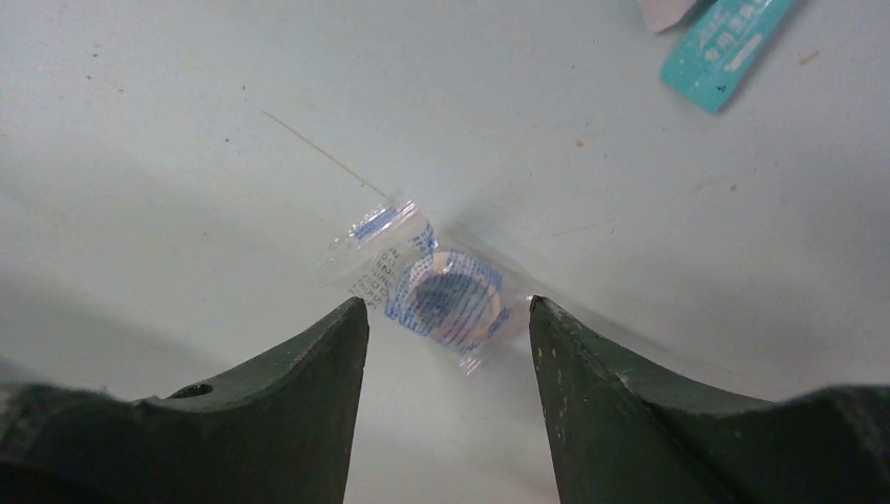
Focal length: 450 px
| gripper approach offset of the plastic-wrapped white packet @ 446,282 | 21 mm. |
